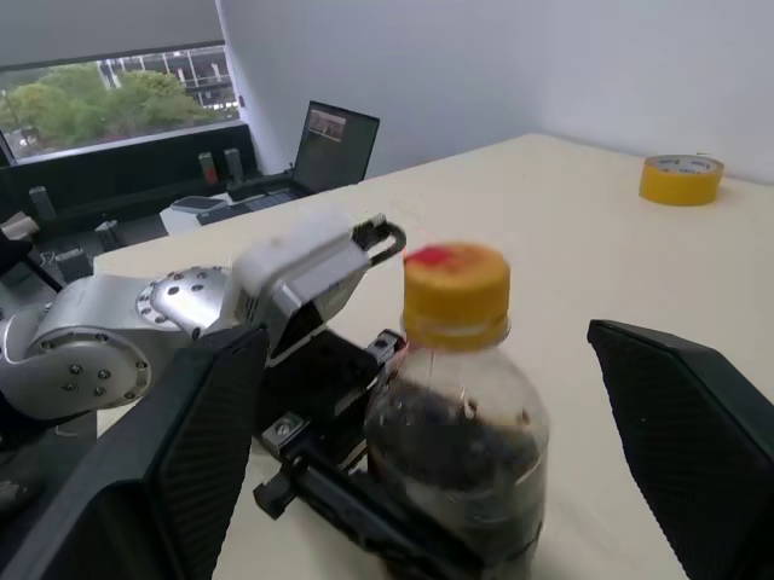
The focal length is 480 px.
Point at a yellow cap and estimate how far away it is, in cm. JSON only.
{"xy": [457, 283], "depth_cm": 12.1}
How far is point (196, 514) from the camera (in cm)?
6.6
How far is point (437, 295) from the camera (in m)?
0.12
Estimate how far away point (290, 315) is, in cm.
15.0
